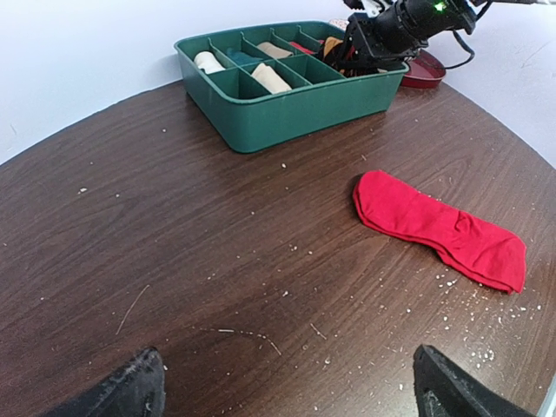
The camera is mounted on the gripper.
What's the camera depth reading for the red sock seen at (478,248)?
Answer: Around 28.7 centimetres.
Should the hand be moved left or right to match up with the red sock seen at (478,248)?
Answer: Pretty sure it's right.
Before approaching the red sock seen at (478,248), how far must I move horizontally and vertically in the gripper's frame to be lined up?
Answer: Go 21.8 centimetres to the right and 6.7 centimetres down.
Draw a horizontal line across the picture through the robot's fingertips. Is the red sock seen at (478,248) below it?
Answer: No.
